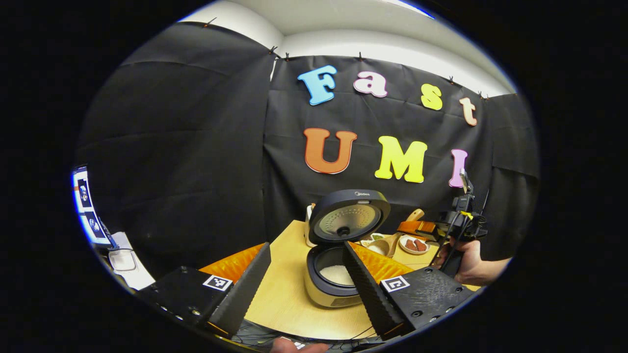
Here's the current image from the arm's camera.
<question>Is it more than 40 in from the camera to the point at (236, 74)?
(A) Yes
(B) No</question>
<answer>B</answer>
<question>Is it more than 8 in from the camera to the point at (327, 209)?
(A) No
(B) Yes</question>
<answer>B</answer>
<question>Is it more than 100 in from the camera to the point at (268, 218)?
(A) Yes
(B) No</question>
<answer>B</answer>
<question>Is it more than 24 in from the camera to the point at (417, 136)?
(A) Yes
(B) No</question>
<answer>A</answer>
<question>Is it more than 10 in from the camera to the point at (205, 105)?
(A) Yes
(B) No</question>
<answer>A</answer>
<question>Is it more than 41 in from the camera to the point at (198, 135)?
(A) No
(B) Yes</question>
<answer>A</answer>
